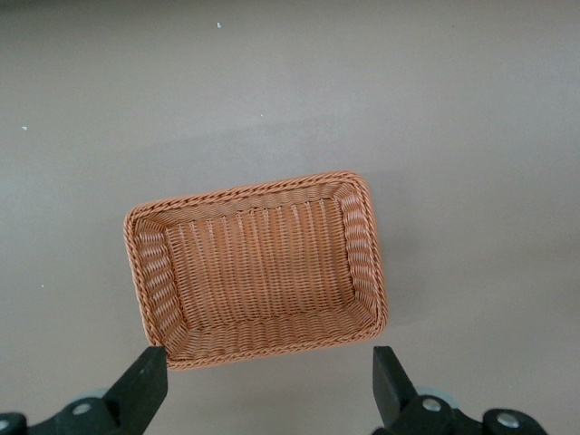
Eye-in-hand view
In camera coordinates, the spot at pixel (343, 82) has a depth of 0.521 m.
The depth at the spot at pixel (83, 383) is 0.554 m.
Along the camera's viewing axis, the spot at pixel (441, 76) is 0.522 m out.
The spot at pixel (441, 76) and the spot at pixel (140, 324) sit about 0.598 m from each other.
In this image, the depth of the spot at pixel (205, 275) is roughly 0.539 m.
